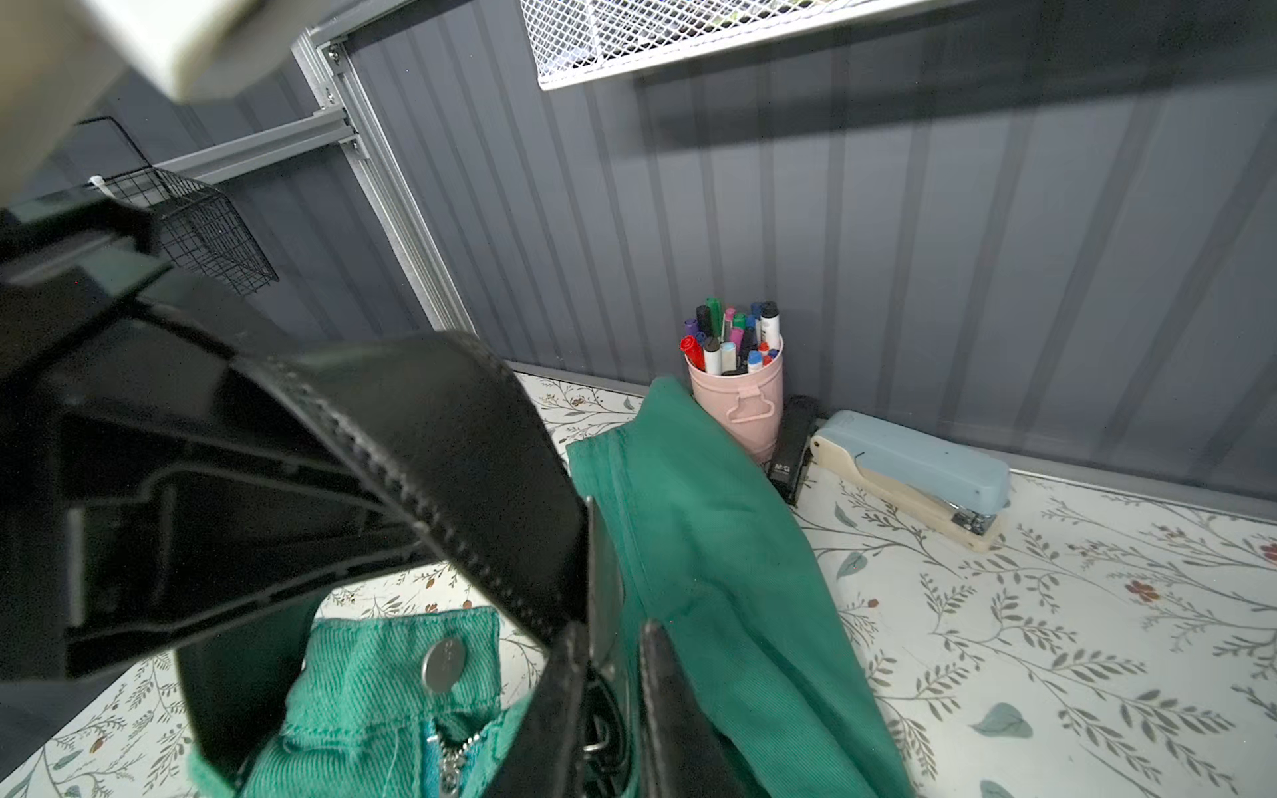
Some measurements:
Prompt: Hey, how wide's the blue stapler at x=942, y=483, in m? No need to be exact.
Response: Approximately 0.06 meters.

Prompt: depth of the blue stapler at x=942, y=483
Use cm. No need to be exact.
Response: Approximately 35 centimeters.

